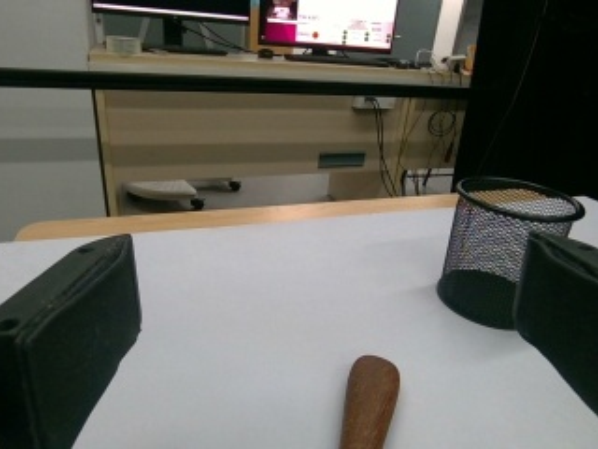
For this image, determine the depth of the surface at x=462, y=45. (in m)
2.72
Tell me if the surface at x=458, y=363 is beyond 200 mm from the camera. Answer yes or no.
yes
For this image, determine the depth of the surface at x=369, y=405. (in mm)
218
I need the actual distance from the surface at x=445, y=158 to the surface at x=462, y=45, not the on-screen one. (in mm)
1353
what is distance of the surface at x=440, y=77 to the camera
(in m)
1.54
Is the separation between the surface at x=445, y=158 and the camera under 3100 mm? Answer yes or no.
yes
